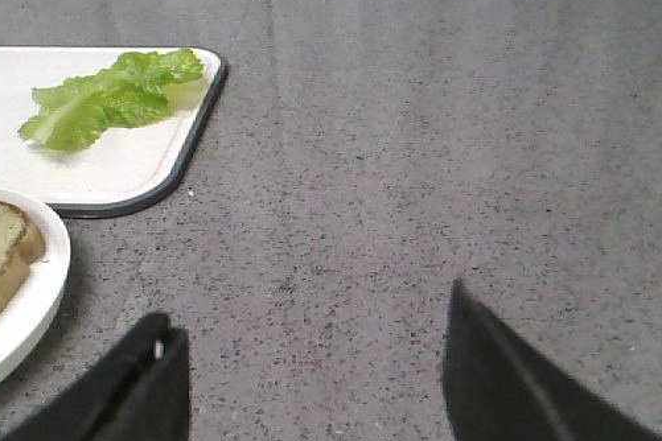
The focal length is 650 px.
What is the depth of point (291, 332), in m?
0.32
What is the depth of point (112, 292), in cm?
34.9
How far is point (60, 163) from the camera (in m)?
0.45
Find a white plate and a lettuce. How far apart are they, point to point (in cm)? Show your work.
White plate: pixel (17, 329), depth: about 31.9 cm
Lettuce: pixel (123, 95), depth: about 49.1 cm
Difference across the image: about 13.5 cm
Depth difference = 49.1 - 31.9 = 17.2 cm
Total distance = sqrt(difference across the image^2 + depth difference^2) = sqrt(13.5^2 + 17.2^2) = 21.9 cm
